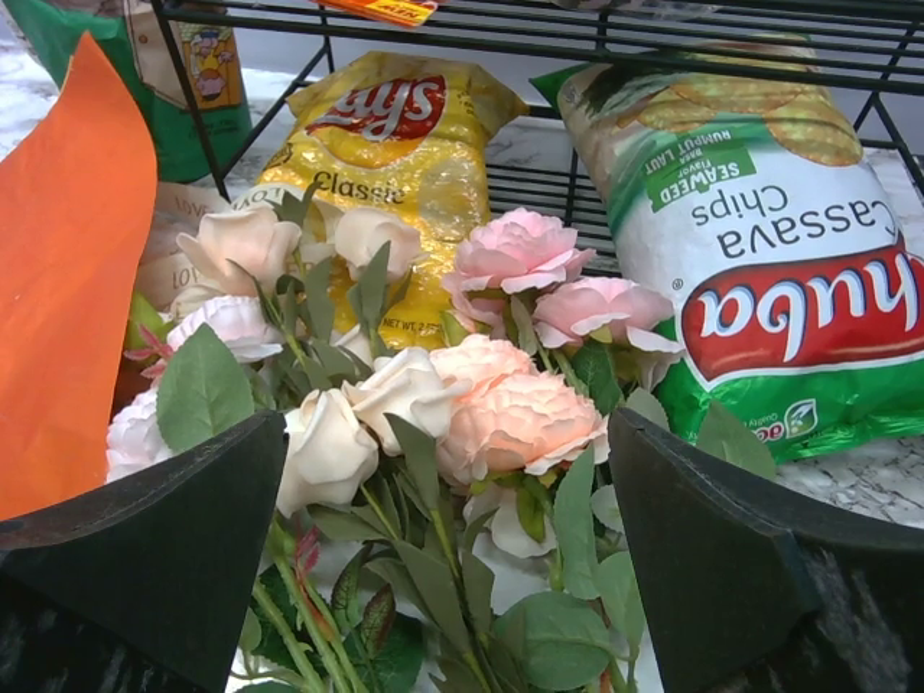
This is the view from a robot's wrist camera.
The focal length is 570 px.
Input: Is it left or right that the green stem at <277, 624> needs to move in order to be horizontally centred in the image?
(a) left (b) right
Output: b
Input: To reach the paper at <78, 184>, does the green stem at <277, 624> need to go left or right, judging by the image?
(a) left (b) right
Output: a
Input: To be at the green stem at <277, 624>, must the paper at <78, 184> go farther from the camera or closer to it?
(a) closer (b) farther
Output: a
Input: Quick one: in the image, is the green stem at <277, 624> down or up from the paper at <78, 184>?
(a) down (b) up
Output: a
